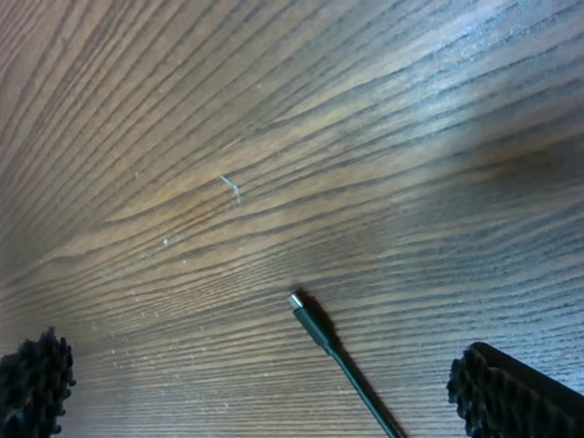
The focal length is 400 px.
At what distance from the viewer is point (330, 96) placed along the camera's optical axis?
0.525 feet

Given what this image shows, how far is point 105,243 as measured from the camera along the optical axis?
0.813 ft

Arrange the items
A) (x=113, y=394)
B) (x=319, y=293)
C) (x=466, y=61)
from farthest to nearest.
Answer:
(x=113, y=394)
(x=319, y=293)
(x=466, y=61)

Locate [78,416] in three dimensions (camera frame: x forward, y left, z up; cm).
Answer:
(32.3, 18.0, -16.7)

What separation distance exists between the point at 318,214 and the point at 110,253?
0.491 feet

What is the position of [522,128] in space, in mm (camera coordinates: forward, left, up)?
(135, -77, 30)

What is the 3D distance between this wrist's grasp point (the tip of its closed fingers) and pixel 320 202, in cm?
9.1

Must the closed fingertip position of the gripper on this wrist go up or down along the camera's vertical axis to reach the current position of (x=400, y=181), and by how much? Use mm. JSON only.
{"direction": "up", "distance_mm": 49}

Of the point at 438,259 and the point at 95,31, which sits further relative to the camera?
the point at 95,31

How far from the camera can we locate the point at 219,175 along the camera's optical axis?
0.194 meters

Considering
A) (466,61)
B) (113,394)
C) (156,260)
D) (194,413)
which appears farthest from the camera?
(113,394)

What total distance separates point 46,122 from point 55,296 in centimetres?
13.2

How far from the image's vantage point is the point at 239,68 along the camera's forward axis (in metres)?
0.174

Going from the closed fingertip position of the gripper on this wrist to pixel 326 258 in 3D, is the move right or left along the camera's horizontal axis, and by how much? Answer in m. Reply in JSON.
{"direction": "right", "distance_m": 0.020}

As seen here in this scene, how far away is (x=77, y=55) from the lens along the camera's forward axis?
0.216 m

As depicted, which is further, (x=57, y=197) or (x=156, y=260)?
(x=57, y=197)

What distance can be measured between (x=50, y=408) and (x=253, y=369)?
0.145 m

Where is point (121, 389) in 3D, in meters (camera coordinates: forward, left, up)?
(0.283, 0.126, -0.126)

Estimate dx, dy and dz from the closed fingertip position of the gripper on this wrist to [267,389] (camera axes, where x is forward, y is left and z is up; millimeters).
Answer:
(123, 9, -60)

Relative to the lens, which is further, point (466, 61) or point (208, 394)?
point (208, 394)

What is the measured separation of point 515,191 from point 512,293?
39mm

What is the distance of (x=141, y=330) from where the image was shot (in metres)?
0.254

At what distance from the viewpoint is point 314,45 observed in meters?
0.157

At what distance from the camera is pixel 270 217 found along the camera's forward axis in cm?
18.8

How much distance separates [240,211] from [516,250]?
0.387ft

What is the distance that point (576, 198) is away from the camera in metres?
0.133

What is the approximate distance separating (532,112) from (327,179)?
0.076 metres
